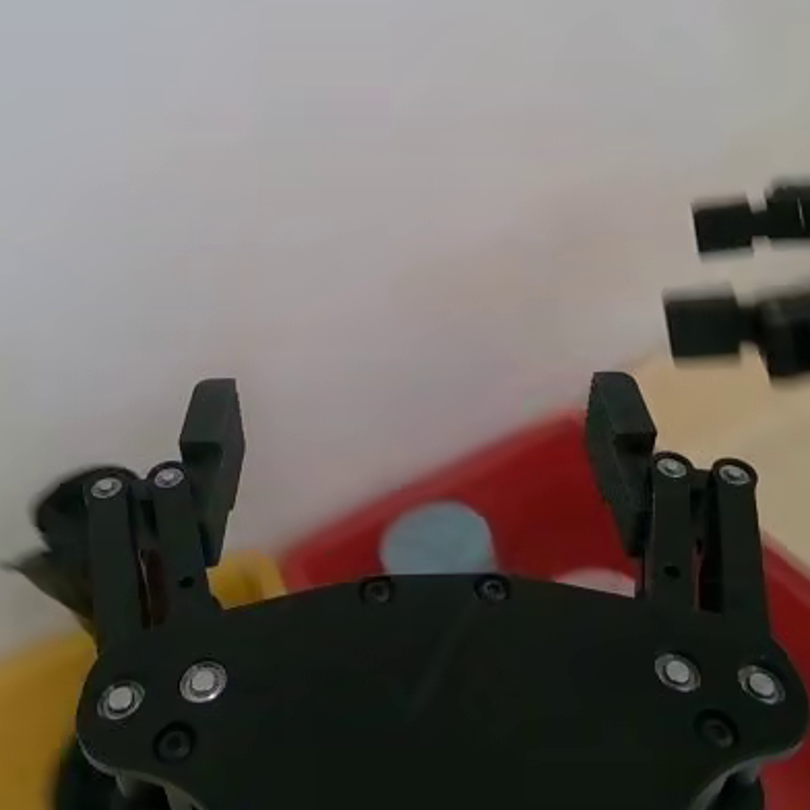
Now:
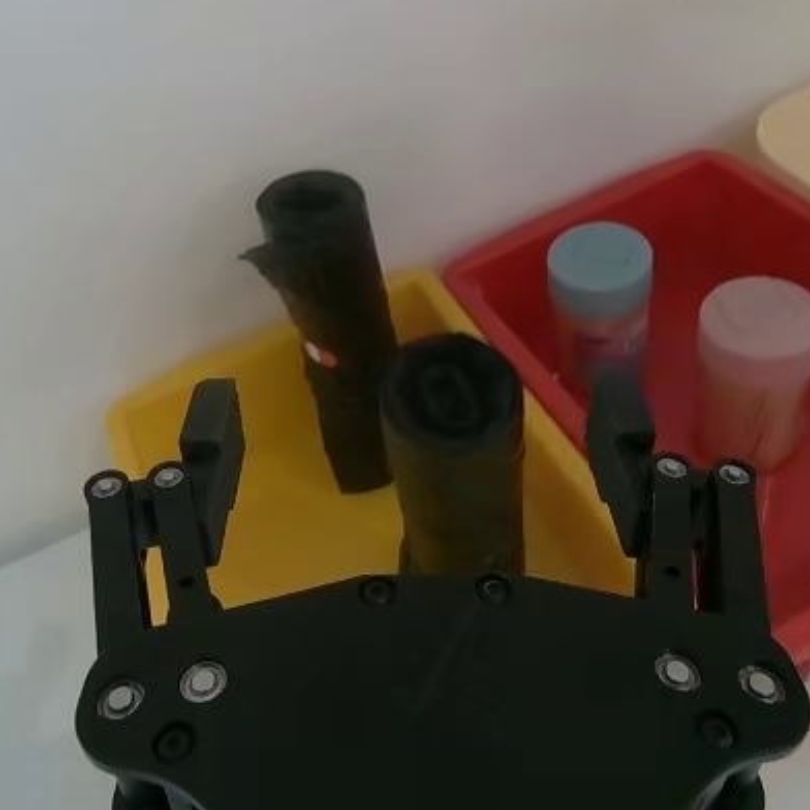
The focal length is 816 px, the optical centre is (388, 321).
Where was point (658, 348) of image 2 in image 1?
hidden
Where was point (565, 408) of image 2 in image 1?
hidden
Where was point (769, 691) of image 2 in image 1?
on the gripper
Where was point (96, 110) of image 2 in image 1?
out of view
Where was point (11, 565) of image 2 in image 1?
out of view
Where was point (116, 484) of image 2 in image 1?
on the gripper
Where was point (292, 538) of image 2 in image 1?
out of view
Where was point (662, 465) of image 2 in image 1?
on the gripper
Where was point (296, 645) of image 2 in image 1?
on the gripper
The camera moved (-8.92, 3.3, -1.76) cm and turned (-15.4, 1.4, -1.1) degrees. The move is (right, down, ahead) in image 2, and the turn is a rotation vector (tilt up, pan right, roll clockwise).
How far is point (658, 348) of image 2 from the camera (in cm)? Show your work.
Match in image 1: hidden, so can't triangulate
Estimated depth ≈ 45.0 cm
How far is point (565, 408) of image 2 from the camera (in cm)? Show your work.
Match in image 1: hidden, so can't triangulate
Estimated depth ≈ 35.2 cm
